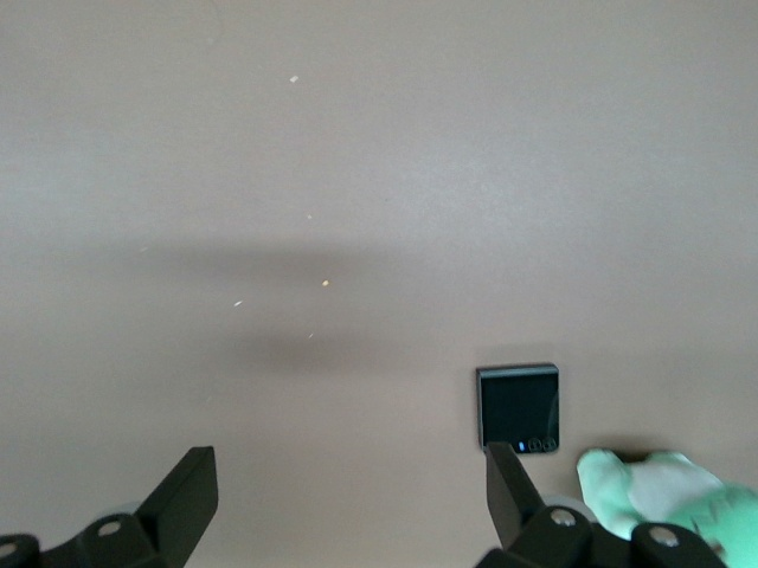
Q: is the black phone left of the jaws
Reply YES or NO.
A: NO
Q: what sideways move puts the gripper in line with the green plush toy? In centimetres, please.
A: Close to 22.6 centimetres to the right.
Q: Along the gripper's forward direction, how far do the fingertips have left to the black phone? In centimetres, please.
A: 24.7 centimetres from the fingertips.
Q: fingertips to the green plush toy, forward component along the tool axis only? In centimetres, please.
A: 16.5 centimetres from the fingertips.
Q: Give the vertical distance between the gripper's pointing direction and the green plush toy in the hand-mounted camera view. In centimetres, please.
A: Looks like 11.3 centimetres down.
